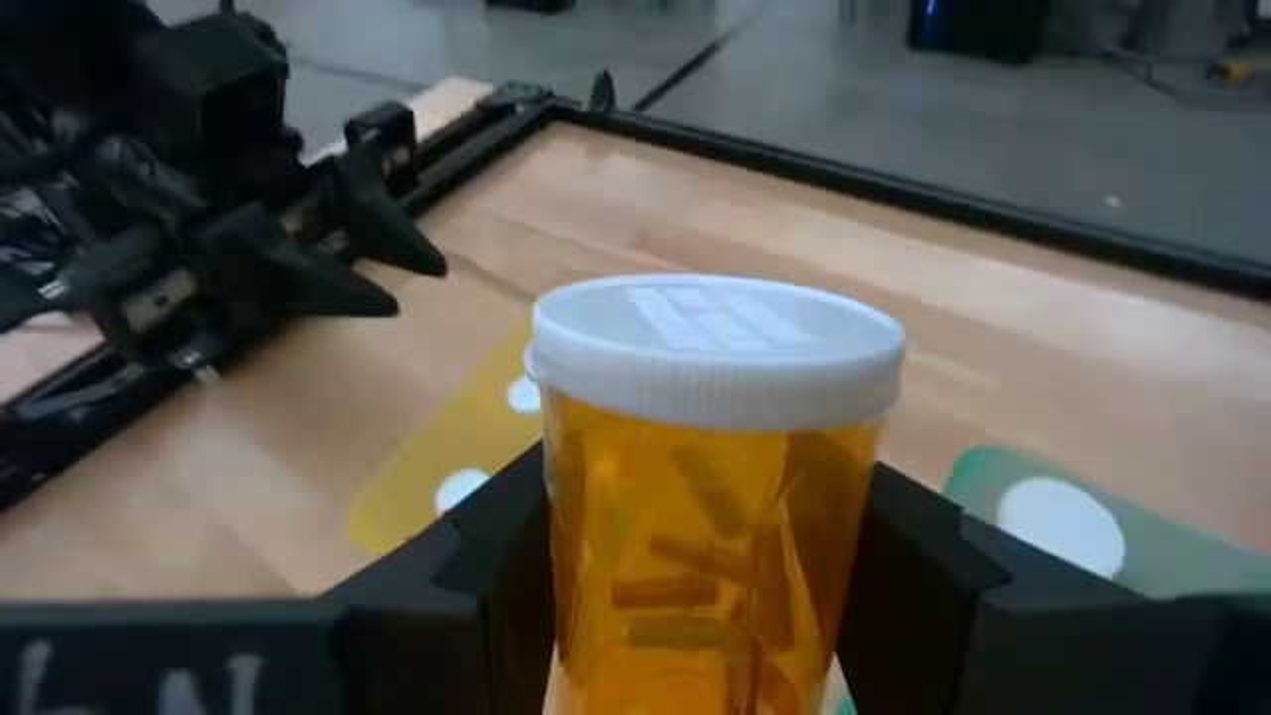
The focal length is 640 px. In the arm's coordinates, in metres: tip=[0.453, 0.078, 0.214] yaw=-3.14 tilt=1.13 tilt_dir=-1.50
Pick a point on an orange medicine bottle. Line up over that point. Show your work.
Orange medicine bottle: pixel (706, 497)
Where the gripper would land: below the picture
Error right in the picture ~ 0.002 m
Error up in the picture ~ -0.021 m (measured parallel to the ground, though from here the point appears above the landing spot)
Picture right, in the arm's axes = (cos(yaw), sin(yaw)) = (cos(-3.14), sin(-3.14)) = (-1.000, -0.002)
Picture up, in the arm's axes = (-sin(yaw), cos(yaw)) = (0.002, -1.000)
Move = error right * picture right + error up * picture up = 0.002 * (-1.000, -0.002) + (-0.021) * (0.002, -1.000) = (-0.002, 0.021) m
Goal = tip + move = (0.453, 0.078) + (-0.002, 0.021) = (0.451, 0.099) m
Length of the move = sqrt((-0.002)**2 + 0.021**2) = 0.021 m
Lined up to begin with (within 0.02 m)? 0.021 >= 0.02, so no
